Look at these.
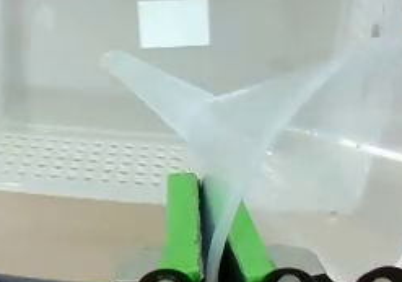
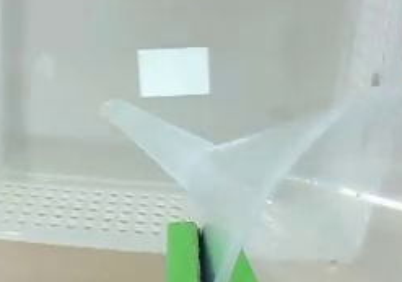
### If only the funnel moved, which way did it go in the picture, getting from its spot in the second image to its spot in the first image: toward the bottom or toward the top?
Toward the top

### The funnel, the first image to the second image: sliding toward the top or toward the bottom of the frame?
Toward the bottom

